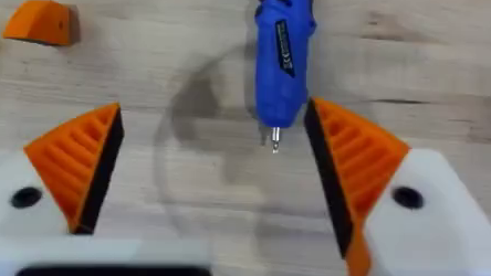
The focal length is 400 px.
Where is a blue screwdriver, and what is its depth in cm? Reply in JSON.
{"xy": [281, 19], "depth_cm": 35.5}
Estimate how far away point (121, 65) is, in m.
0.405
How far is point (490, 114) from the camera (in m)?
0.391
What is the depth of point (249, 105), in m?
0.401
